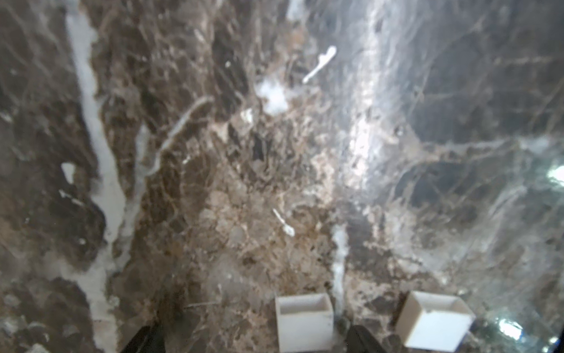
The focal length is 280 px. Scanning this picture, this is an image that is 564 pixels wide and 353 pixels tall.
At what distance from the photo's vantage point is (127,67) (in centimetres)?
6.6

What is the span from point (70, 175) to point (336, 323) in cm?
9.6

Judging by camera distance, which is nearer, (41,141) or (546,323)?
(41,141)

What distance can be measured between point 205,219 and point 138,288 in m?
0.034

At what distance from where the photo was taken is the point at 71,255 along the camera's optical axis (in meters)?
0.081

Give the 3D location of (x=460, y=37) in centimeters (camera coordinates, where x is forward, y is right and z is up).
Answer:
(7.3, 4.2, 3.1)

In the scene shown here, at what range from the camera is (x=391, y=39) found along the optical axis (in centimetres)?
7.1

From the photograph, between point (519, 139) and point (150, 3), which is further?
point (519, 139)

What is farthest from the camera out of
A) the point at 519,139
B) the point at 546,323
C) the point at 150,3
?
the point at 546,323

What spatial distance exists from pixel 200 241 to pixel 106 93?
0.152ft

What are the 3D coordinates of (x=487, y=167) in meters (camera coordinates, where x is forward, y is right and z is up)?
(0.086, 0.057, 0.002)

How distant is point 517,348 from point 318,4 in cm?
13.3

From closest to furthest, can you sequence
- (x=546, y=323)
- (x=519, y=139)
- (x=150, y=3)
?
1. (x=150, y=3)
2. (x=519, y=139)
3. (x=546, y=323)

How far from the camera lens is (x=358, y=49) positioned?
0.234ft

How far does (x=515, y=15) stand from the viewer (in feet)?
0.239

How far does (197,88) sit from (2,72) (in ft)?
0.159

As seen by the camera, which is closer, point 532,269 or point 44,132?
point 44,132

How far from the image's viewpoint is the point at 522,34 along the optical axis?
2.94 inches

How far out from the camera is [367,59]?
0.237ft

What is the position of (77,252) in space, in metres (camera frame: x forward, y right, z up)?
(0.081, -0.064, -0.022)

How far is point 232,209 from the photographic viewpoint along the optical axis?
0.082 meters

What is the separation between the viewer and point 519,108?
0.266ft
